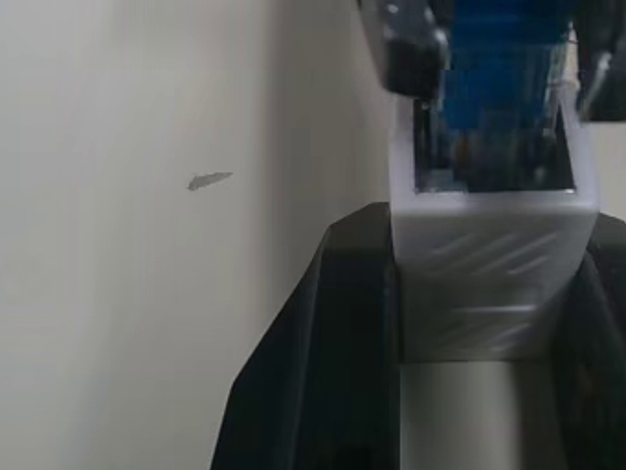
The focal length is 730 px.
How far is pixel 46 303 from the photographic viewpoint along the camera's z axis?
4.20 inches

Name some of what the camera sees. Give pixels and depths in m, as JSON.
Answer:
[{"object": "white coupler", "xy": [487, 250], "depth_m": 0.072}]

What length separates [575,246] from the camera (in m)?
0.071

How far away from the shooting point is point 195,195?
11.4 cm

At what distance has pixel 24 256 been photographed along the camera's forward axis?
0.111 m

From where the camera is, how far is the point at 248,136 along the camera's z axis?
0.397 feet

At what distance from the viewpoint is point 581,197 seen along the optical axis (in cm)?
6.7

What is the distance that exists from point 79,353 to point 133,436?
1.5cm

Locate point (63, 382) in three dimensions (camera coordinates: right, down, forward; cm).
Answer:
(-3.1, 1.9, 9.9)

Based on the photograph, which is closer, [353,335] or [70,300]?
[353,335]

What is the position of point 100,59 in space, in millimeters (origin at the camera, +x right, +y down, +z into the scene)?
(-38, -32, 134)

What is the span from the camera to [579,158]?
69mm

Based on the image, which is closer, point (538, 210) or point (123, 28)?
point (538, 210)

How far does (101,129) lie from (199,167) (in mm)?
19

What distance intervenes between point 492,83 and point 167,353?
57 mm

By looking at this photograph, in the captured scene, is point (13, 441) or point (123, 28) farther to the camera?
point (123, 28)

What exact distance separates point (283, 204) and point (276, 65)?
1.29 inches

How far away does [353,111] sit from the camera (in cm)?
12.4
